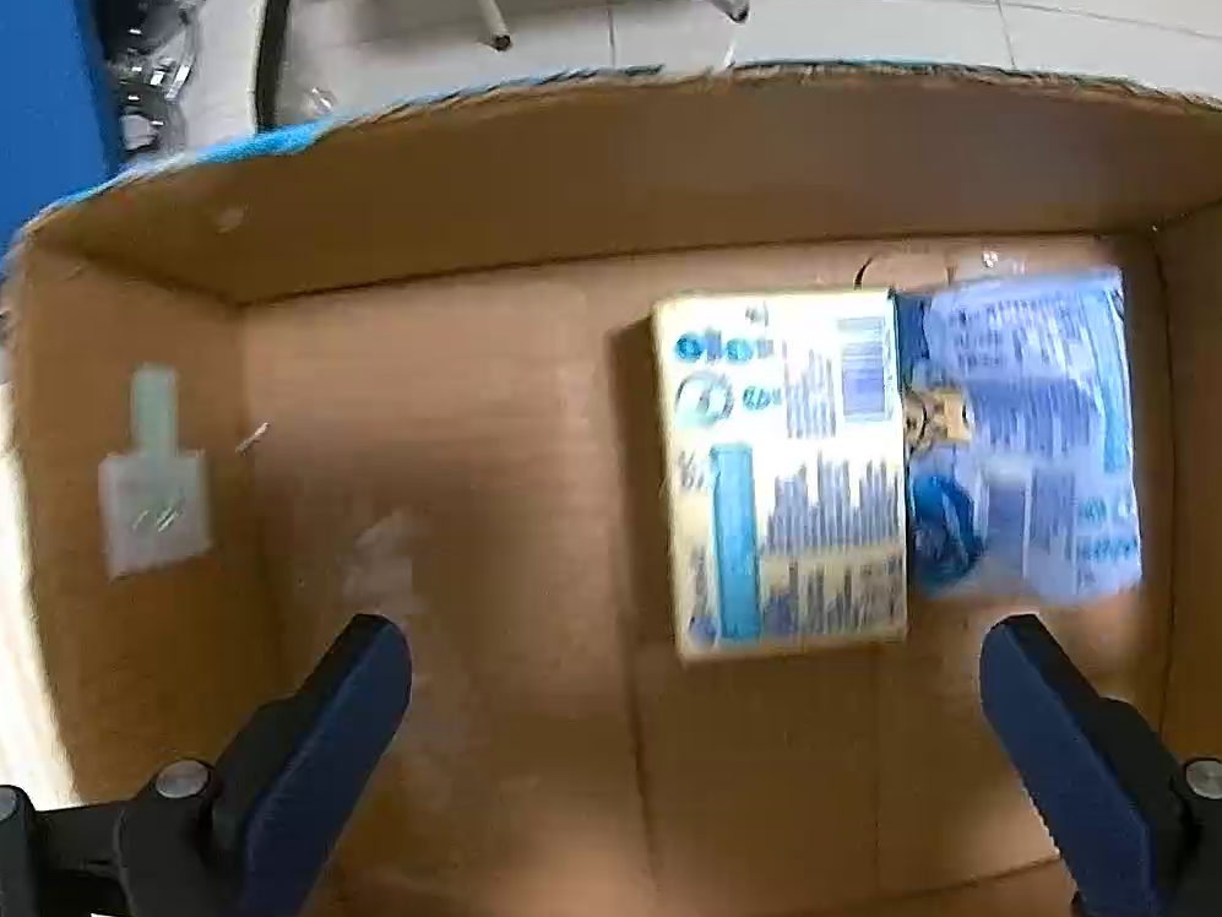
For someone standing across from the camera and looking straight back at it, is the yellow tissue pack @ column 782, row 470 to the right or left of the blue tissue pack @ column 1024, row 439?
right
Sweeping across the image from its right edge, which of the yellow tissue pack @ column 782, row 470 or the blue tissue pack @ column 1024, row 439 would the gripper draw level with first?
the blue tissue pack
